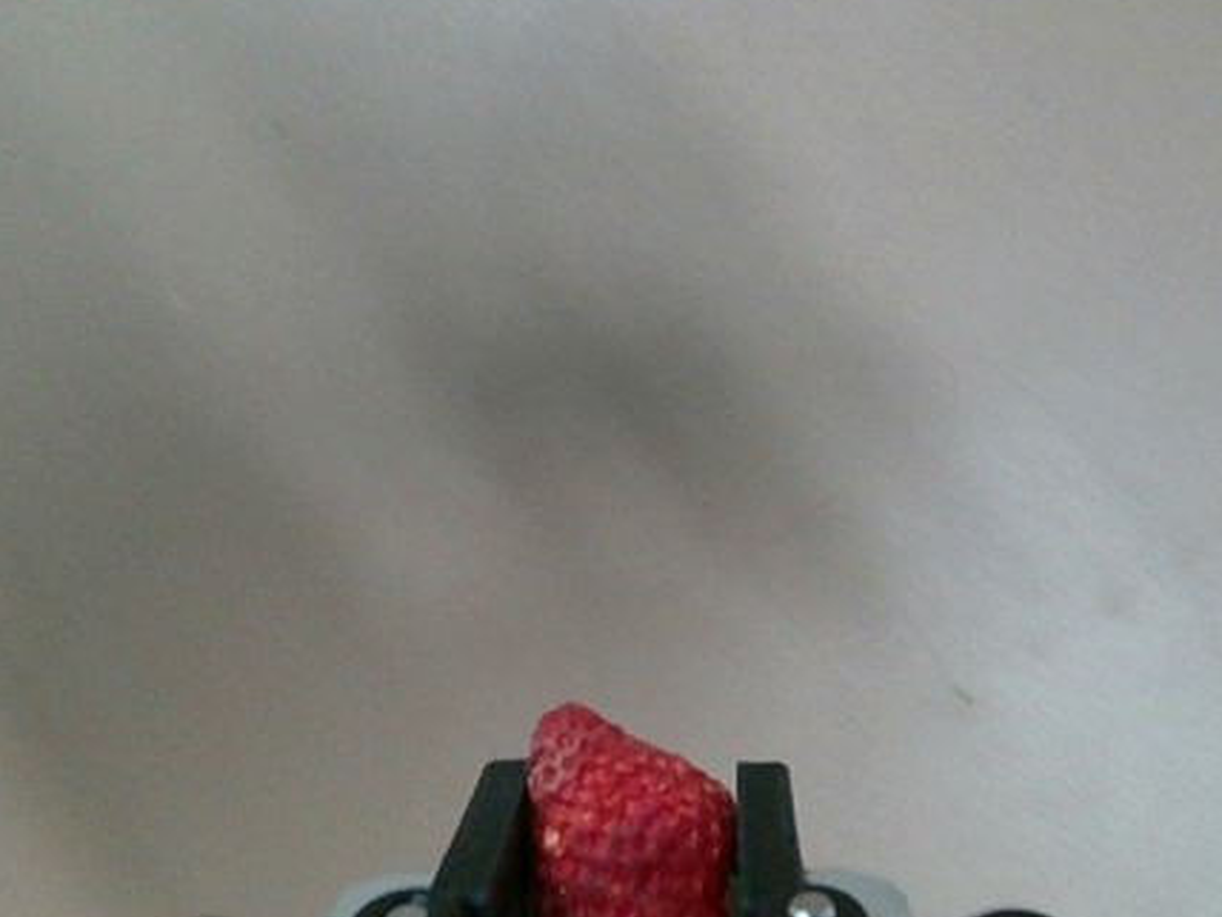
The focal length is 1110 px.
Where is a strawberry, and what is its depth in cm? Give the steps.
Pixel: (635, 827)
Edge pixels: (538, 852), (735, 852)
Span in pixels = 735 − 538 = 197 px
Real span ≈ 2.4 cm
Distance from the camera = focal length × real span / span in pixels = 1110 × 2.4 / 197 = 13.5 cm
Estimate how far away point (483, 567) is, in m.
0.30
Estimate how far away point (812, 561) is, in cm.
29.2
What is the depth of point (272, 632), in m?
0.31
